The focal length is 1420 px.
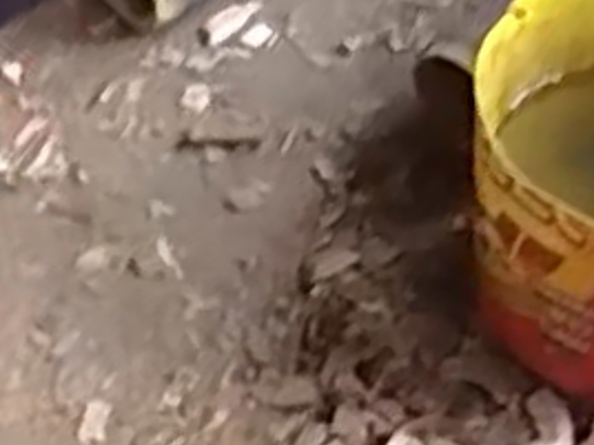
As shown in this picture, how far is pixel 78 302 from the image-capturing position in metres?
0.603

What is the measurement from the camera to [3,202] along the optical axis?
648 millimetres

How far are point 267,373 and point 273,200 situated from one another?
0.092 m

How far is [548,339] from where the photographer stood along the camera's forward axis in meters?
0.518

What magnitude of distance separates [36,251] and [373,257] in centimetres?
14.3

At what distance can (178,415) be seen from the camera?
0.554 metres

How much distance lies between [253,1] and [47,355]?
0.225 meters

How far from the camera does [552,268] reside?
1.612 ft

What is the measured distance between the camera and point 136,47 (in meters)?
0.705

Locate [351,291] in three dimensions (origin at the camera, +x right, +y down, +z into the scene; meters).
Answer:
(0.022, 0.028, 0.581)

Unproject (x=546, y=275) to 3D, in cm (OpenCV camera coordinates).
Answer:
(8.8, 1.9, 49.6)

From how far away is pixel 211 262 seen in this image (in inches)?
23.81

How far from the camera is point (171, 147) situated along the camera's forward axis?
2.164 feet

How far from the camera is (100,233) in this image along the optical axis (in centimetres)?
62.6

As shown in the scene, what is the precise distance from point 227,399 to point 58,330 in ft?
0.266

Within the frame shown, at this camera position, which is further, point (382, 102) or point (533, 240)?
point (382, 102)

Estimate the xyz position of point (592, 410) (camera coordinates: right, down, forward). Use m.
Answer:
(0.111, 0.072, 0.526)

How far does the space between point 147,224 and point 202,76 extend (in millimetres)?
96

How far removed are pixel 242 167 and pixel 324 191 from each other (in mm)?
42
